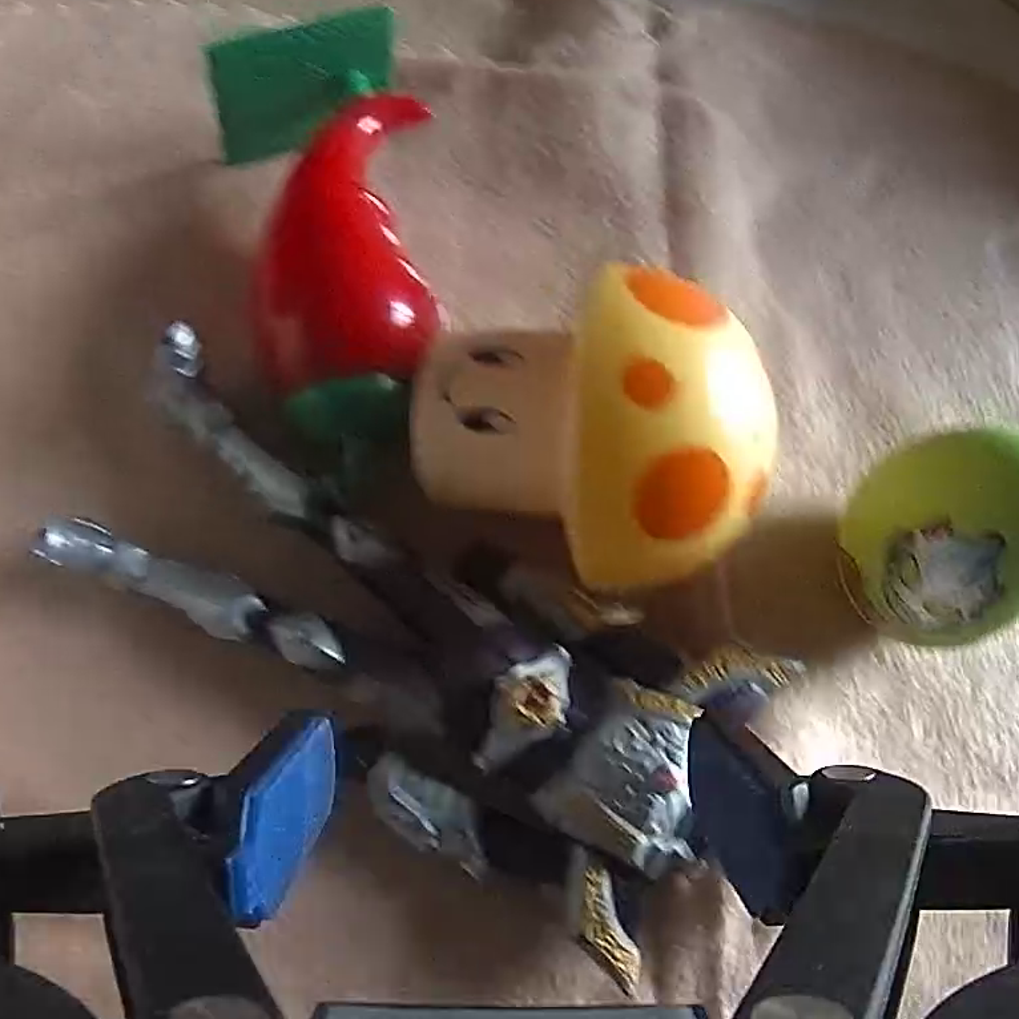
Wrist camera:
[request] Measuring each object's horizontal distance from the right edge of the image, which is farther, the mushroom toy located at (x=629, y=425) or the green egg located at (x=962, y=526)?
1) the green egg
2) the mushroom toy
[reply] 2) the mushroom toy
[request] From the camera's view, which side of the green egg located at (x=962, y=526) should I push, right or left, to slide it away from the green card located at (x=274, y=81)?
1) left
2) right
[reply] 1) left
[request] If the arm was aimed at the mushroom toy but stopped at the green card located at (x=274, y=81), on which side of its target did it miss, left or right?
1) right
2) left
[reply] 2) left
